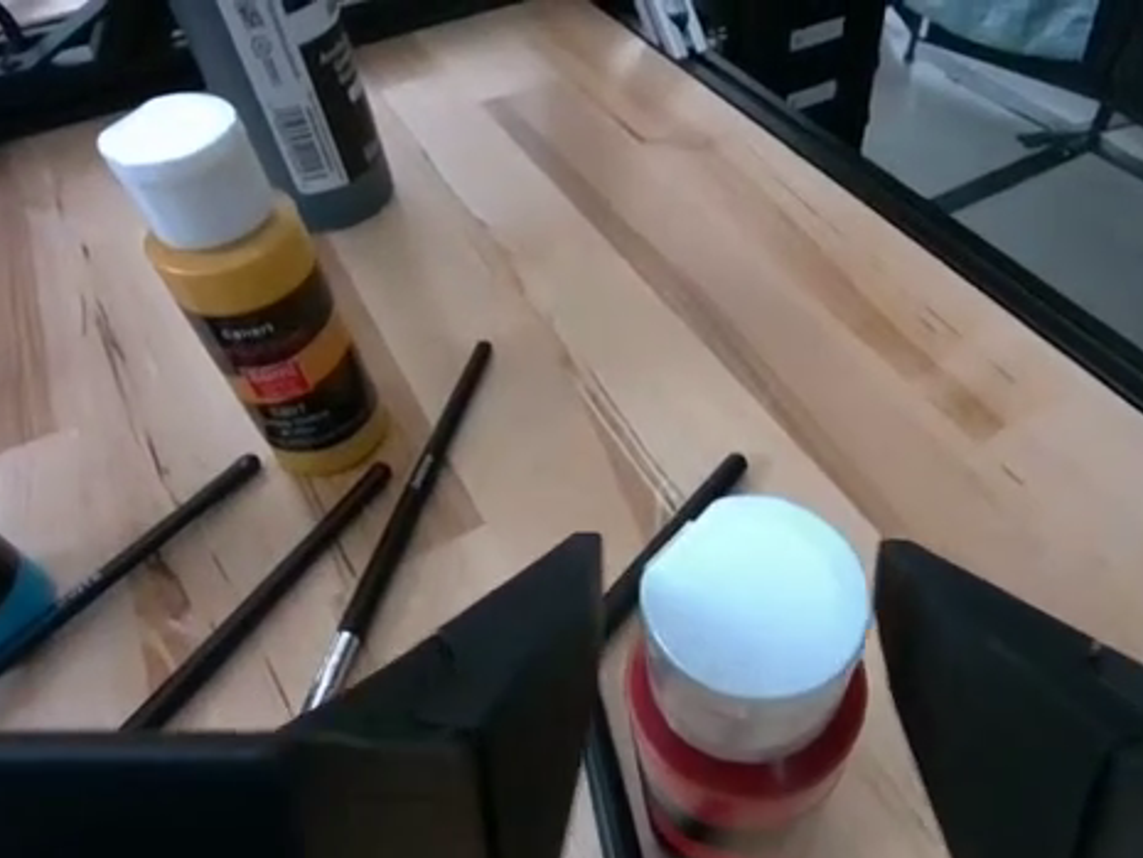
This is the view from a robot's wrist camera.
How wide is the yellow bottle, for grasping purposes? -> Somewhere near 3.3 centimeters.
Do you know how wide the white cap at pixel [180, 156] is? -> Probably around 2.7 centimeters.
How long does the yellow bottle measure from end to end? -> I'd put the yellow bottle at 10.1 centimeters.
Let me know the depth of the white cap at pixel [180, 156]. -> 16.4 centimeters from the camera.
